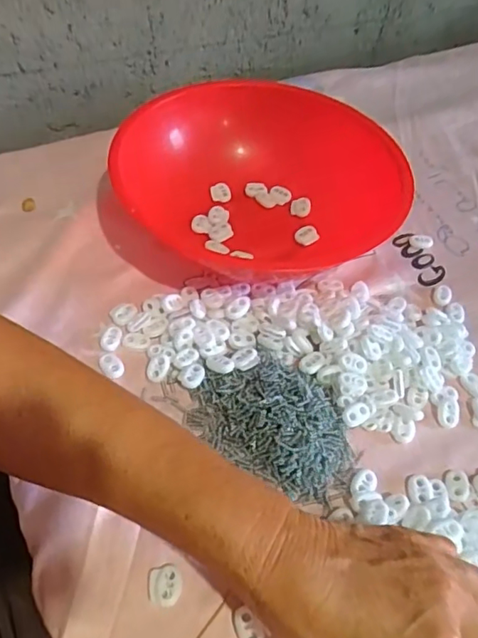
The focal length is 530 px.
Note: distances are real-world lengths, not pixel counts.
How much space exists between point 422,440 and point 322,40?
77.5 cm

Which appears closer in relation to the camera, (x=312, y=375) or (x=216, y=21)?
(x=312, y=375)

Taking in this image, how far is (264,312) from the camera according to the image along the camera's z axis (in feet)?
1.402

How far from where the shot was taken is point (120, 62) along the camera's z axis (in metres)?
0.779

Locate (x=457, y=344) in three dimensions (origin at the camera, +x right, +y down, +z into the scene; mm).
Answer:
(176, 20, 431)

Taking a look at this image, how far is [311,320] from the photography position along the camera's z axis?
0.421m

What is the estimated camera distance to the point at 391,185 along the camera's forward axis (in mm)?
460

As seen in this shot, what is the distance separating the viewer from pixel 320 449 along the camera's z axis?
36.6cm

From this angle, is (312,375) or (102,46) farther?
(102,46)

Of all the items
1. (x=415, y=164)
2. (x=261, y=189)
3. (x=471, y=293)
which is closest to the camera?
(x=471, y=293)

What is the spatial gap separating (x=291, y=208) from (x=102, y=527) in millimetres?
340

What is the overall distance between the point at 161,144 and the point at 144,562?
34.7cm

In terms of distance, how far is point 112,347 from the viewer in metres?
0.410

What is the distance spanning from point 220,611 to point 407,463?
164 millimetres

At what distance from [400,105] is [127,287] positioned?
0.427 m

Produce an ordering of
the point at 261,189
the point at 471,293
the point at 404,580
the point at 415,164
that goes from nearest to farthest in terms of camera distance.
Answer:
1. the point at 404,580
2. the point at 471,293
3. the point at 261,189
4. the point at 415,164

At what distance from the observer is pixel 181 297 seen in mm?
439

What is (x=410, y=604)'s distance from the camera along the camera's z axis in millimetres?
242

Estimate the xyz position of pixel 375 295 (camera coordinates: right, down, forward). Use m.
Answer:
(0.121, -0.020, 0.473)

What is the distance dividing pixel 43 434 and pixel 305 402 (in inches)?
7.14

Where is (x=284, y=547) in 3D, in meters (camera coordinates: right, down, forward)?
(0.022, 0.109, 0.251)

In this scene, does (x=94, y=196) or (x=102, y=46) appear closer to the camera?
(x=94, y=196)

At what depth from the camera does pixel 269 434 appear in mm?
368
